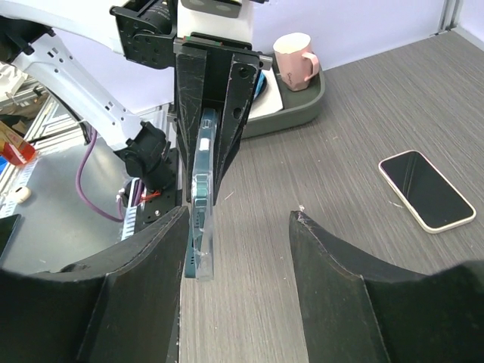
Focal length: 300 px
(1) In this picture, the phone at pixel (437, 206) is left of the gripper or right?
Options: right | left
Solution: right
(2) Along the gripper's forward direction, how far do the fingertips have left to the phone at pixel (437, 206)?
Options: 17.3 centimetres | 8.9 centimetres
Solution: 17.3 centimetres
